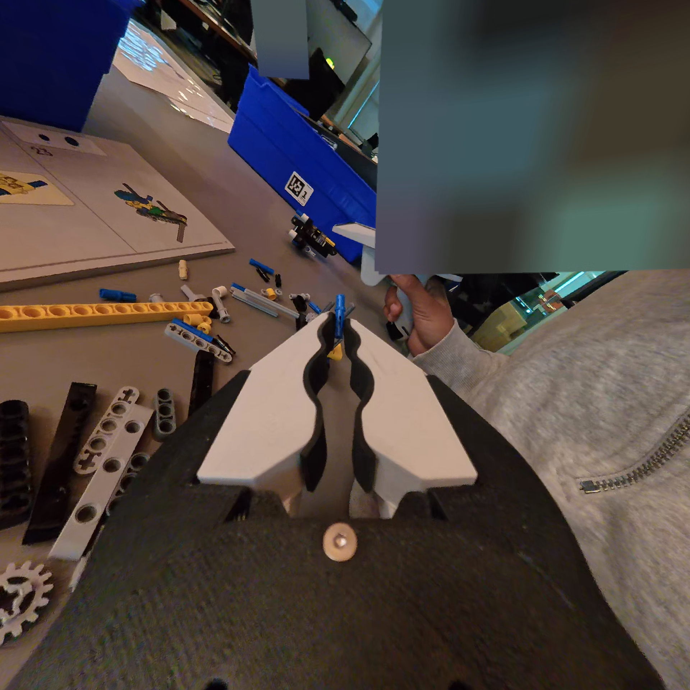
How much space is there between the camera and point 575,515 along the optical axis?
166mm

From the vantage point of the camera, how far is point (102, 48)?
0.626 feet

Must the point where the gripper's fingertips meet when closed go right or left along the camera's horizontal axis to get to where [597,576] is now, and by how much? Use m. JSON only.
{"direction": "right", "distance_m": 0.125}

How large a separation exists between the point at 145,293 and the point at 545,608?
0.688ft

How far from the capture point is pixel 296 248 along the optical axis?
0.369m

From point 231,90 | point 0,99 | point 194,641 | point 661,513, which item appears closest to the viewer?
point 194,641

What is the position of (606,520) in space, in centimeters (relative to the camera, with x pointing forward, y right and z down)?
(15.5, 14.0, 9.4)

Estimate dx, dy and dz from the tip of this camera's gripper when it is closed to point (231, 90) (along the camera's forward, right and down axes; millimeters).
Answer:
(2092, -879, -1957)

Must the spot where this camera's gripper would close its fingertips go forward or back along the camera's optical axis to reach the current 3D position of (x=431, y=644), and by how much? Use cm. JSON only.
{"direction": "back", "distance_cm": 11.3}

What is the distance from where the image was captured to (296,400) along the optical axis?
8.4cm

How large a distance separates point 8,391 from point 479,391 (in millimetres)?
341

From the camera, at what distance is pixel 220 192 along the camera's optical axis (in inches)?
12.78

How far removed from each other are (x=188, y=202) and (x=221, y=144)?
9.52 inches

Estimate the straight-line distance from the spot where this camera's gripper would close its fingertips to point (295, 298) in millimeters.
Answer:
138

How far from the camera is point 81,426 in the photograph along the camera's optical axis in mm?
108

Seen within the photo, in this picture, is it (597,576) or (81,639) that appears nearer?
(81,639)

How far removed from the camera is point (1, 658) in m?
0.073

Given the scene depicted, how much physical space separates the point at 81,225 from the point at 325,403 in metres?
0.185

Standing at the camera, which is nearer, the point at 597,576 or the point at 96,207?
the point at 597,576

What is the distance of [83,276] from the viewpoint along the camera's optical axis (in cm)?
15.3

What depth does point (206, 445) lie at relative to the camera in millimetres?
71

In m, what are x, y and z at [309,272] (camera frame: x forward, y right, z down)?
(0.347, -0.043, -0.087)

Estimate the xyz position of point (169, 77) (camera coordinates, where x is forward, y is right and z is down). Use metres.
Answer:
(0.465, -0.283, -0.430)

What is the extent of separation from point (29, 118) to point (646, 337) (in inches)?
17.40

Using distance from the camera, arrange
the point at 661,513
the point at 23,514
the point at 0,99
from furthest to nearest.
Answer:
the point at 0,99 > the point at 661,513 > the point at 23,514

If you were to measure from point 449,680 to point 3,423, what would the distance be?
5.44 inches

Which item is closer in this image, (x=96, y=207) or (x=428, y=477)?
(x=428, y=477)
